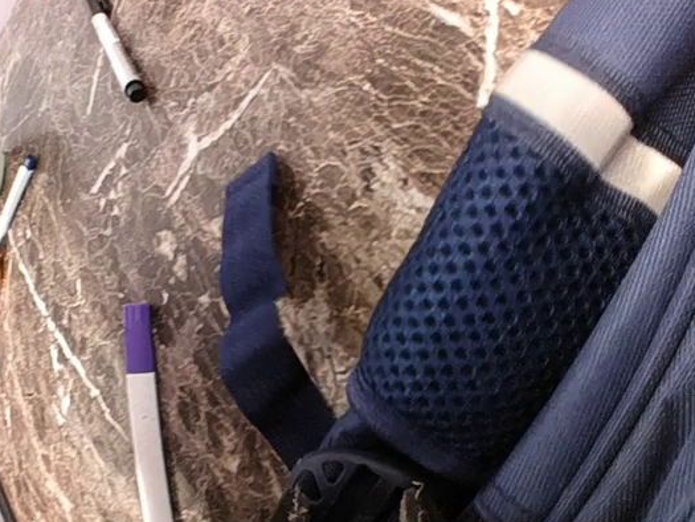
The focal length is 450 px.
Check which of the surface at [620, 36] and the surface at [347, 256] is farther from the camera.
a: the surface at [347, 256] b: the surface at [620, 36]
a
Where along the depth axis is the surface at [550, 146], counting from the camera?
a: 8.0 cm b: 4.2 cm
a
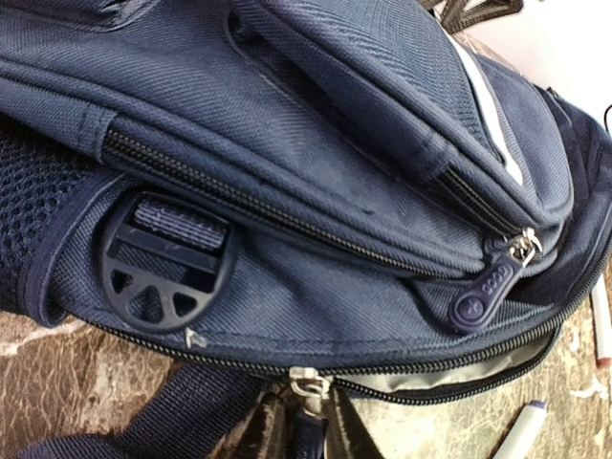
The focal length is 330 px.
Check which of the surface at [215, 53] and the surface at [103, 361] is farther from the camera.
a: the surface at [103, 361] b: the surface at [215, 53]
a
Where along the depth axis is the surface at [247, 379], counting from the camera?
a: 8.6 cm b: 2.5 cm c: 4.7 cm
a
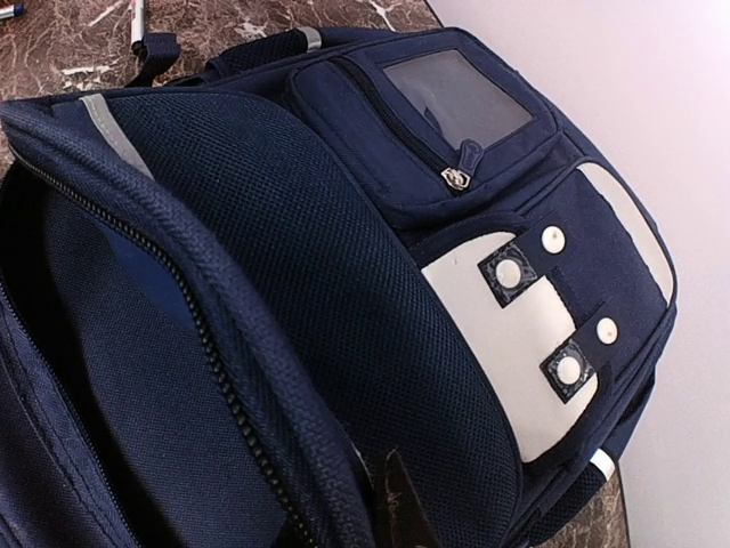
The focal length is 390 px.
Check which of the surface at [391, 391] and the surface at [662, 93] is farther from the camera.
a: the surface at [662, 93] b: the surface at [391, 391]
a
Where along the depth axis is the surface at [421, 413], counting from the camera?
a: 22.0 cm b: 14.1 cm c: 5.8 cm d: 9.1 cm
b
